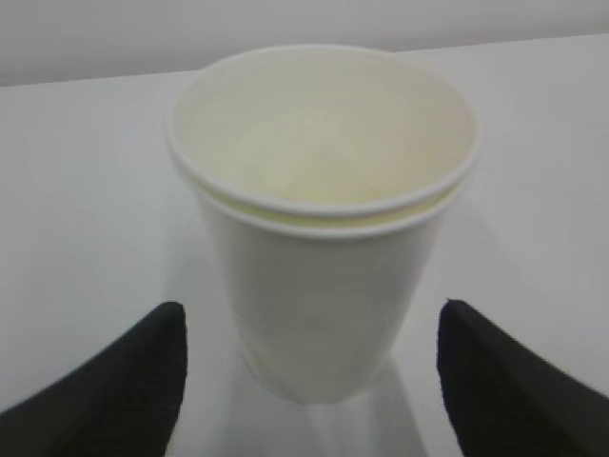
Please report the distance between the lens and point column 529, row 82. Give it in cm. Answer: ~34.6 centimeters.
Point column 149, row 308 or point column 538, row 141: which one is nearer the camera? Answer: Point column 149, row 308.
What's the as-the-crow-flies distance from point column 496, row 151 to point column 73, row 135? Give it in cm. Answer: ~24.3 centimeters.
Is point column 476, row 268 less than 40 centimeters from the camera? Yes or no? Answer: Yes.
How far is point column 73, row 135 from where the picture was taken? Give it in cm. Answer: ~27.3 centimeters.
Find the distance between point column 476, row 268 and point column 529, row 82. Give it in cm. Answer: ~21.4 centimeters.
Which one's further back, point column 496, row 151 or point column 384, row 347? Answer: Point column 496, row 151.
